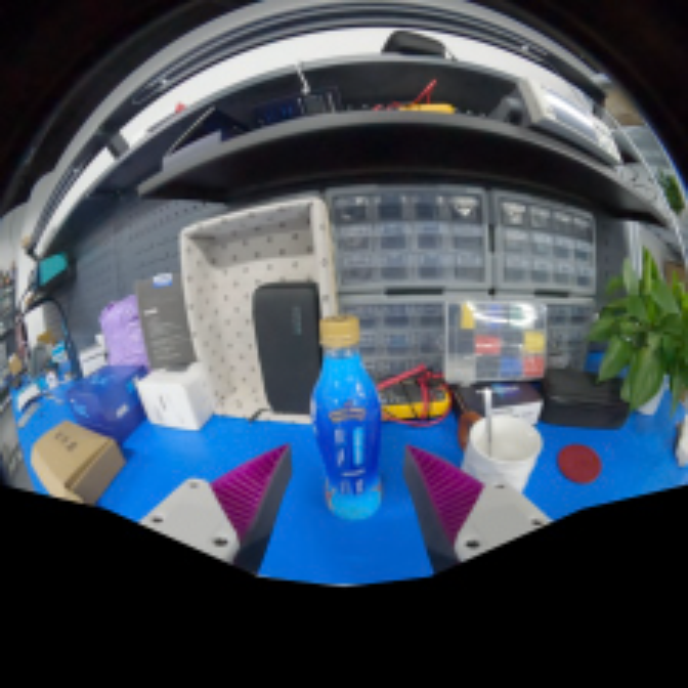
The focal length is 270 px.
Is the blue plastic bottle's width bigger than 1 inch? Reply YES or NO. YES
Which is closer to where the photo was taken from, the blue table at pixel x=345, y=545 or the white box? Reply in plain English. Of the two, the blue table and the white box, the one nearest the camera is the blue table.
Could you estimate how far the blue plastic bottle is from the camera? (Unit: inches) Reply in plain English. Looking through the camera, the blue plastic bottle is about 8.1 inches away.
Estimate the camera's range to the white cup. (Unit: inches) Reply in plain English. By my estimate, the white cup is 9.1 inches from the camera.
